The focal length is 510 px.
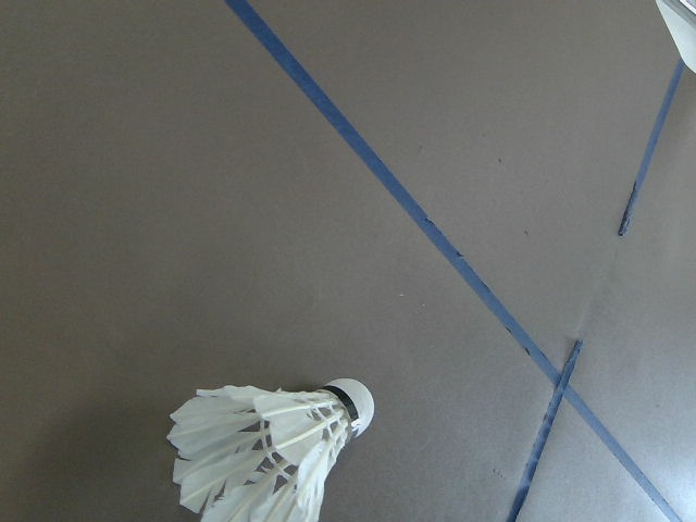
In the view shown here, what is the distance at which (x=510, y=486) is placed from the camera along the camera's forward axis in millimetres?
313

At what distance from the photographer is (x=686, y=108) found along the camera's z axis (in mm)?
535

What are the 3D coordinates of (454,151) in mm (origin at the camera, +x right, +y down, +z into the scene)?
(64, -72, 310)

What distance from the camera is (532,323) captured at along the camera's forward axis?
341 mm

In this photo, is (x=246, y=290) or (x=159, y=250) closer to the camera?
(x=159, y=250)

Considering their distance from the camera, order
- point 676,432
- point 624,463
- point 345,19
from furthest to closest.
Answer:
point 676,432 → point 624,463 → point 345,19

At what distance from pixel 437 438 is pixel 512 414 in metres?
0.067

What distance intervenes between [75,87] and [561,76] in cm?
34.4

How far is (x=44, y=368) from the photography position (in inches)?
6.88

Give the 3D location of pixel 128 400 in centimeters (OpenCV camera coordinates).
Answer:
(-8.1, 4.8, 19.0)

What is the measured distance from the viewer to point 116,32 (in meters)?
0.200

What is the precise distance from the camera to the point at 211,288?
0.212 metres

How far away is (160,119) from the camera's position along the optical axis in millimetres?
206

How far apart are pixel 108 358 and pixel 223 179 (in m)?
0.086

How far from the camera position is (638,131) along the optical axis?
46.3 cm

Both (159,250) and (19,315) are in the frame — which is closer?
(19,315)

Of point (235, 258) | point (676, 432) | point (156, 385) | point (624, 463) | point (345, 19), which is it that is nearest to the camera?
point (156, 385)

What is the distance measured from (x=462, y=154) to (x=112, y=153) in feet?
0.663

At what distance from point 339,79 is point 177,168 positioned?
10.2cm

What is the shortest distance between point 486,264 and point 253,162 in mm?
163

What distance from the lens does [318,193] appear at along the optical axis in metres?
0.249

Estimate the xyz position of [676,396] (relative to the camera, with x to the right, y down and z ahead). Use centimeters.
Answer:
(29.7, 11.3, 46.1)
